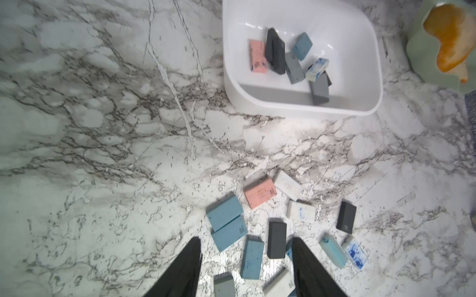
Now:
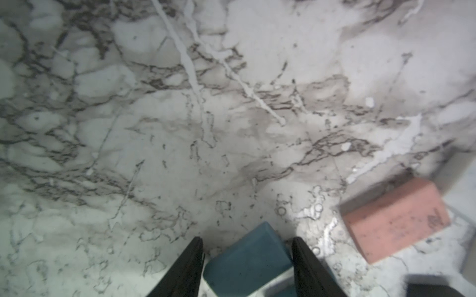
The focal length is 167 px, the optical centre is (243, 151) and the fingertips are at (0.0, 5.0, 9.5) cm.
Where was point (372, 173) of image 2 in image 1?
[254, 175]
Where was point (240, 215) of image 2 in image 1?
[203, 190]
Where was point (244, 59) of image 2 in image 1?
[210, 129]
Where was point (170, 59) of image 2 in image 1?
[181, 124]
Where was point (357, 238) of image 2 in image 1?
[247, 198]
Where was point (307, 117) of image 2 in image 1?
[231, 152]
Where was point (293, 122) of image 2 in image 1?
[227, 153]
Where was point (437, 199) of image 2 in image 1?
[272, 184]
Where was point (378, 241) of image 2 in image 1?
[254, 199]
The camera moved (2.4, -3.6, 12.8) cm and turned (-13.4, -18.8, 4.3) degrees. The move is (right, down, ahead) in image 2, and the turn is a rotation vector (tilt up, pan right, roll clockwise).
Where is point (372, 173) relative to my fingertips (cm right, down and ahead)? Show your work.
Same point in image 1: (254, 175)
Lens distortion: small
With the camera's turn undone = (254, 175) rotated by (13.4, 18.8, -4.3) degrees = (313, 133)
Shift in x = 313 − 372 = -59 px
Pixels from centre = 313 − 243 = 70 px
Depth = (focal length × move right − pixels from centre × move ahead) / shift = (167 × 2.4 − 70 × 12.8) / (-59) = (400.8 − 896) / (-59) = -495.2 / (-59) = 8.4 cm
Right of the camera = (x − centre x) × depth / focal length = (372 − 243) × 8.4 / 167 = 6.5 cm
Down from the camera = (y − centre y) × depth / focal length = (173 − 151) × 8.4 / 167 = 1.1 cm
From the fingertips = (right, down, depth) − fingertips = (6.5, 1.1, 8.4) − (0.0, 5.0, 9.5) = (6.5, -3.9, -1.1) cm
Would the fingertips close on that exact spot? no
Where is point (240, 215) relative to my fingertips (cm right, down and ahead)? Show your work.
Same point in image 1: (203, 190)
Lens distortion: small
With the camera's turn undone = (203, 190) rotated by (13.4, 18.8, -4.3) degrees = (261, 150)
Shift in y = 150 − 215 = -65 px
Pixels from centre = 150 − 151 = -1 px
Depth = (focal length × move down − pixels from centre × move ahead) / shift = (167 × (-3.6) − (-1) × 12.8) / (-65) = (-601.2 − (-12.8)) / (-65) = -588.4 / (-65) = 9.1 cm
Right of the camera ≈ -0.1 cm
Down from the camera ≈ 3.3 cm
From the fingertips = (right, down, depth) − fingertips = (-0.1, 3.3, 9.1) − (0.0, 5.0, 9.5) = (-0.1, -1.7, -0.4) cm
Would the fingertips close on that exact spot? maybe
